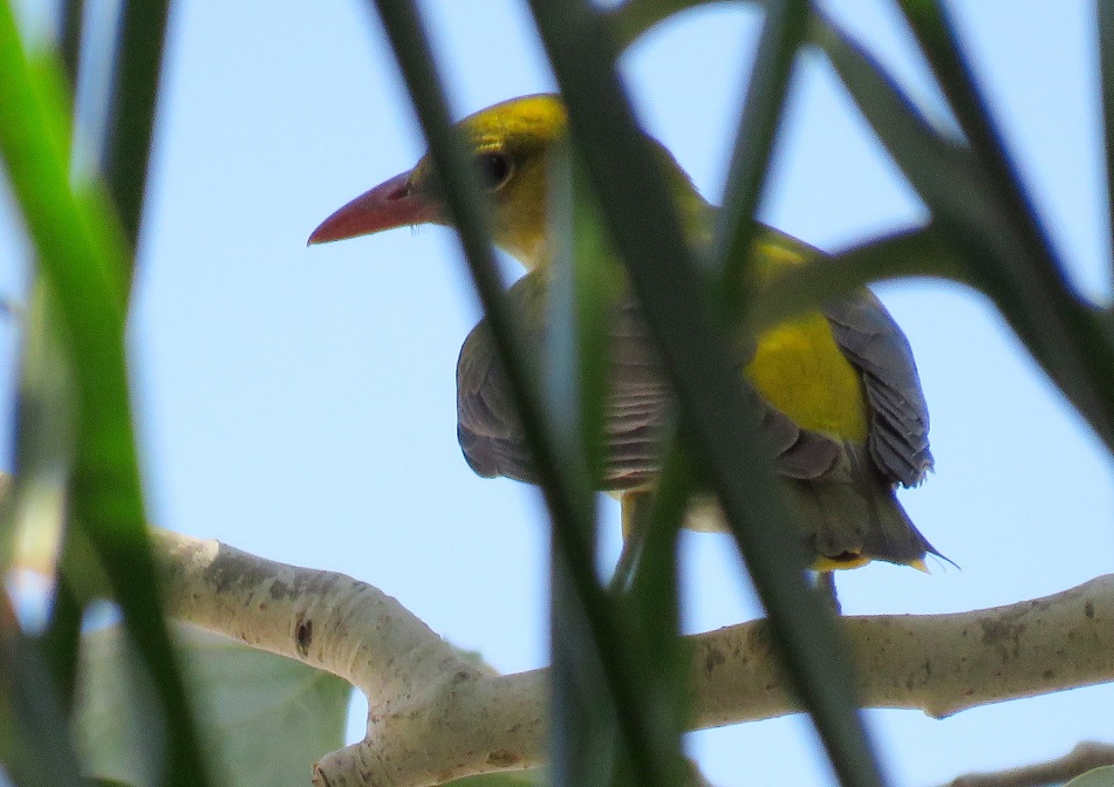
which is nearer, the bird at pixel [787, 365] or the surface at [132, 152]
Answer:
the surface at [132, 152]
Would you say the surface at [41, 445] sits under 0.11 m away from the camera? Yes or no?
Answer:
no
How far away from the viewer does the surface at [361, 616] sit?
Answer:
approx. 0.430 m
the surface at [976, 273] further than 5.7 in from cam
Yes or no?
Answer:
yes
